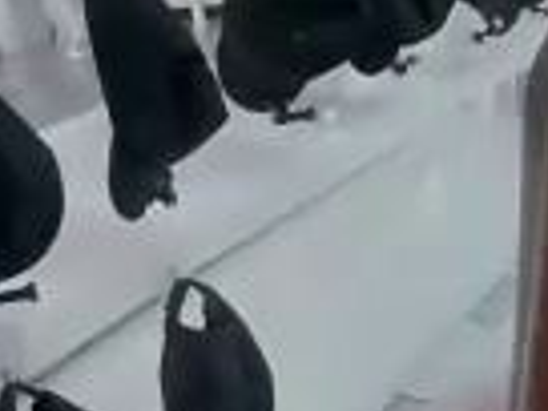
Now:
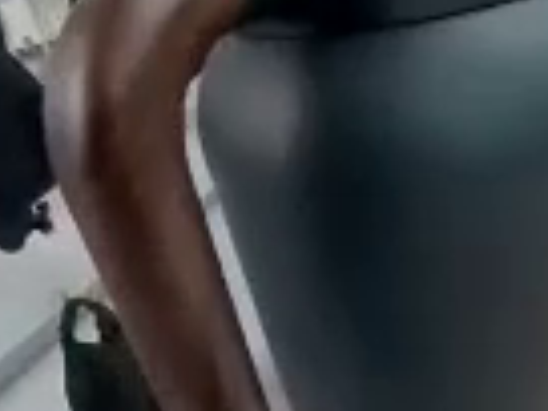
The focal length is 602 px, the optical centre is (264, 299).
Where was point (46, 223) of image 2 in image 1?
[170, 194]
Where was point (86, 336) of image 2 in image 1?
[191, 320]
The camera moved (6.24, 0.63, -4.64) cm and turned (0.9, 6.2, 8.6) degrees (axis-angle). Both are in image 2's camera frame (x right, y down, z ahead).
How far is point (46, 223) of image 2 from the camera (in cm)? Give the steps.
Match in image 1: (170, 194)
Lens distortion: too large to triangulate
Estimated depth ≈ 61.0 cm
